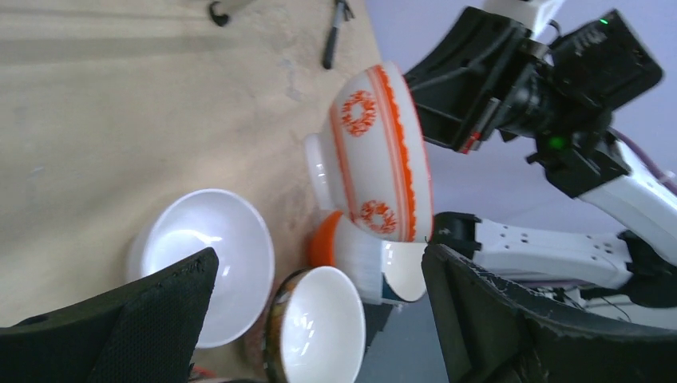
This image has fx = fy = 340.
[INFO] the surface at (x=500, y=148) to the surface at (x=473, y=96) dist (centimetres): 52.5
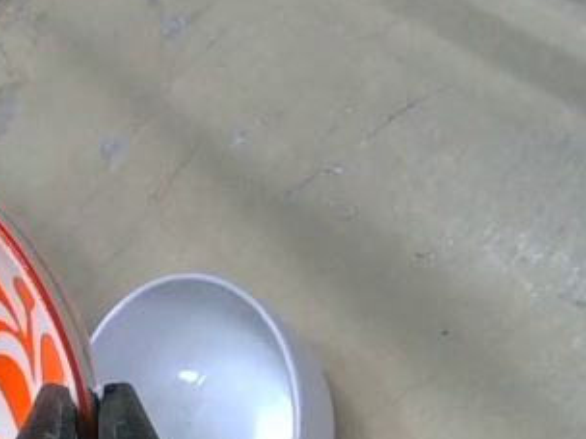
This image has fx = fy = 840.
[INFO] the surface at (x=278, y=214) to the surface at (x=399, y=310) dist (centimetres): 7.1
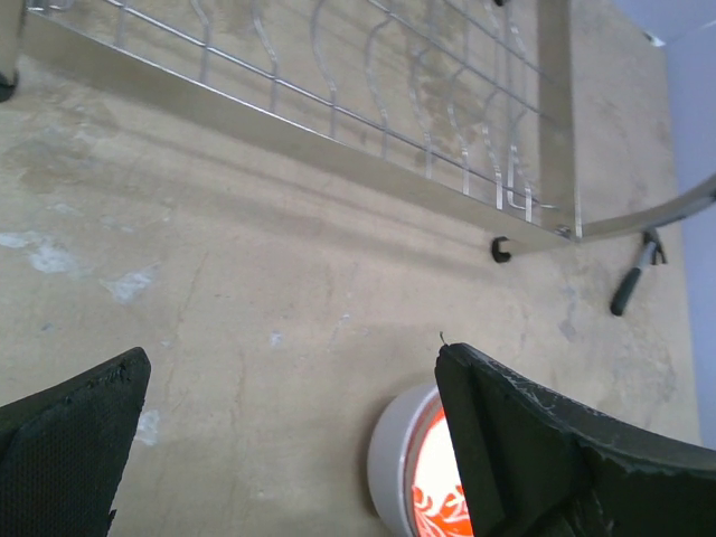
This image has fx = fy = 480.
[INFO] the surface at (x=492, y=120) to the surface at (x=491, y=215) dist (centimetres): 11.0
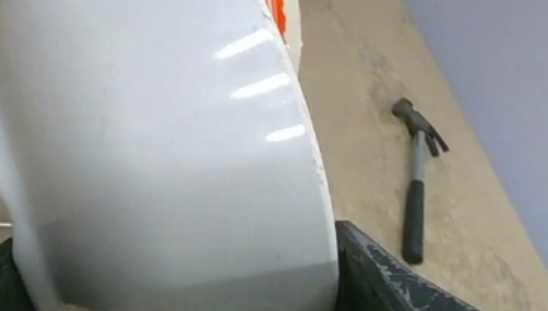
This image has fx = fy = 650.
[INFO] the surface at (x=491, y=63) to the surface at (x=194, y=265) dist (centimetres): 68.3
